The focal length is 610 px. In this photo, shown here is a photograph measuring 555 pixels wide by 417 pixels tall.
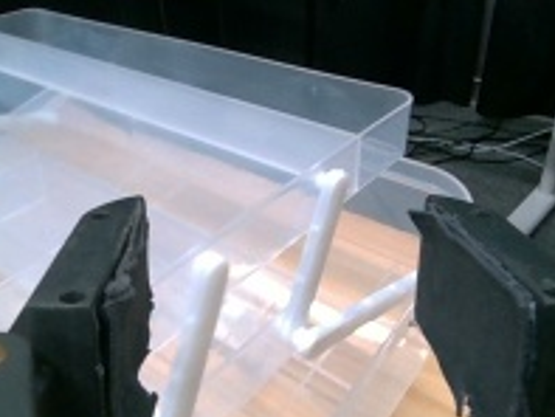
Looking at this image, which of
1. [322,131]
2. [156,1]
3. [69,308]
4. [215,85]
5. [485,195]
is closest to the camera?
[69,308]

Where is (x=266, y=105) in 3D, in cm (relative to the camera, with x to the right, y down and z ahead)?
(-0.6, -4.8, 28.8)

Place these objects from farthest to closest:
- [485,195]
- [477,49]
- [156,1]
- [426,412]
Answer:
[477,49] → [485,195] → [156,1] → [426,412]

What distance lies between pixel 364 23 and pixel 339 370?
1541 mm

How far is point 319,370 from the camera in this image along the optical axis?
389 millimetres

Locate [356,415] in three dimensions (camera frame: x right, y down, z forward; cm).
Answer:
(4.5, 12.0, 36.0)

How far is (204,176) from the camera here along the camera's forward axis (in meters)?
0.292

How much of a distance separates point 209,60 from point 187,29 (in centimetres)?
137.4

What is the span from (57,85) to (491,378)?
0.307m

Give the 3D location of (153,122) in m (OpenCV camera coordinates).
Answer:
(-0.064, -0.044, 0.308)

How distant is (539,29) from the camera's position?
6.233ft

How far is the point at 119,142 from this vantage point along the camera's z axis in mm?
321

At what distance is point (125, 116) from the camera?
0.316 m

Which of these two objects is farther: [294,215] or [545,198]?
[545,198]

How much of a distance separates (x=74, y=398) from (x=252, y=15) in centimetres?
162.1

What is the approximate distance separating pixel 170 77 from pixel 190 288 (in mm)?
171

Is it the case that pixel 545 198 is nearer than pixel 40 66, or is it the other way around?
pixel 40 66

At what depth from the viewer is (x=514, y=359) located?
7.6cm

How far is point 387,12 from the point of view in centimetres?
188.0

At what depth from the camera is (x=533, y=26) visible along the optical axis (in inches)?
74.72

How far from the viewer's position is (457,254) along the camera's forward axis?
0.291 feet

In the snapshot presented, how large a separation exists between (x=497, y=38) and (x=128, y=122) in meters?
1.889
